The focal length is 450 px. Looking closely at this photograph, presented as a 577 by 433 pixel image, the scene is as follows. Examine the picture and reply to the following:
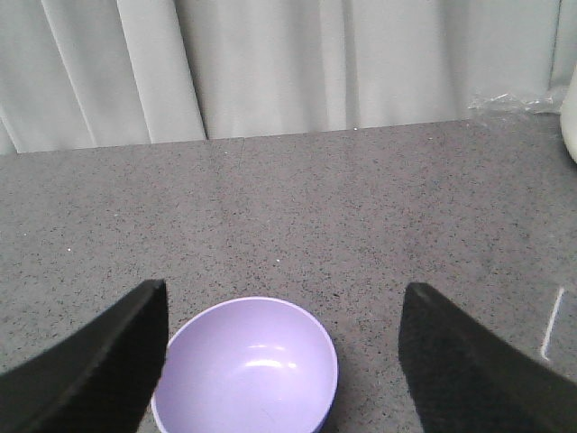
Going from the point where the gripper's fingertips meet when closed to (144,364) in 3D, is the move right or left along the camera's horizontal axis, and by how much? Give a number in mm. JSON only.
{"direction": "left", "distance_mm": 31}

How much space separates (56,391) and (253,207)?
20.15 inches

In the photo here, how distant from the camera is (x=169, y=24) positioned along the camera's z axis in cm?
63.5

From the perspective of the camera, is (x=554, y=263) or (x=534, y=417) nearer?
(x=534, y=417)

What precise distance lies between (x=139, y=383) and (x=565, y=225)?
0.53 metres

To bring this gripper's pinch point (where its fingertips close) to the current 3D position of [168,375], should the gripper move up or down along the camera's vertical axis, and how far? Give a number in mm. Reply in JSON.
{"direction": "down", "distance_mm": 97}

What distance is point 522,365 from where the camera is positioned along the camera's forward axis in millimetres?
80

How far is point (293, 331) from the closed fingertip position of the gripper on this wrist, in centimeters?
25.1

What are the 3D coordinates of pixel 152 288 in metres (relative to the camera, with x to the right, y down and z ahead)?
(-0.032, 0.021, 0.109)

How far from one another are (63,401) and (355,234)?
46.8 centimetres

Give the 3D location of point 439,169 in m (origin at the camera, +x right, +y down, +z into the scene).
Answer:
(0.210, -0.046, 0.615)

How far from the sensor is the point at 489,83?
2.355ft

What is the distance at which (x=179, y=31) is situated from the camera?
2.111 ft

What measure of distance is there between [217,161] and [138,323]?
1.971 feet

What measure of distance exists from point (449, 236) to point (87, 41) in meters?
0.57

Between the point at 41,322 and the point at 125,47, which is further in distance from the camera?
the point at 125,47

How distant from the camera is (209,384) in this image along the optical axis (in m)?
0.35

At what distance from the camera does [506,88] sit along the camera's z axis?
0.72m

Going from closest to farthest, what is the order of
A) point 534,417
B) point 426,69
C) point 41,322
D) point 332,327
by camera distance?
1. point 534,417
2. point 332,327
3. point 41,322
4. point 426,69

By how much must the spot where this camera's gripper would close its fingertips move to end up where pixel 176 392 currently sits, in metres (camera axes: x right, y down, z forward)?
(-0.081, 0.109, 0.210)

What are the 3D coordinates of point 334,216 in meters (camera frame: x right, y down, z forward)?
(0.058, 0.017, 0.550)

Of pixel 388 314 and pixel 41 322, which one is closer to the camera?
pixel 388 314

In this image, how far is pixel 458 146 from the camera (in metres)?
0.66

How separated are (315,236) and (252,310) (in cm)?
17.1

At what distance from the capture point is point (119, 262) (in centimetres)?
51.5

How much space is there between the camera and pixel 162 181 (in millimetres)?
652

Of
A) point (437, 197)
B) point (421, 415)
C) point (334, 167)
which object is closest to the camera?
point (421, 415)
